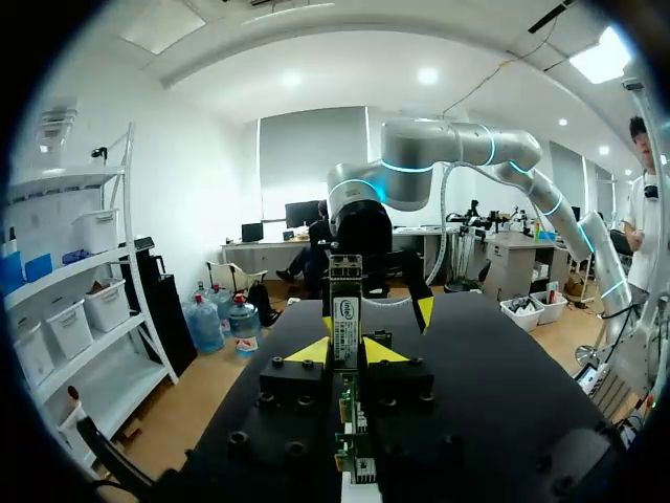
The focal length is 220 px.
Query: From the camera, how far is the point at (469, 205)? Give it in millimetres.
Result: 2727 millimetres.
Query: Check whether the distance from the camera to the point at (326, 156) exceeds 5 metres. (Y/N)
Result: N.
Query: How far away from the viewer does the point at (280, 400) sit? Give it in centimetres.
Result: 6.7 centimetres.
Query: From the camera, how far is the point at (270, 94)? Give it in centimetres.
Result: 207.5 centimetres.
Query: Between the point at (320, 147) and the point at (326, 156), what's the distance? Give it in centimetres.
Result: 16.6 centimetres.
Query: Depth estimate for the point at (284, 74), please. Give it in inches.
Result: 66.6 inches.
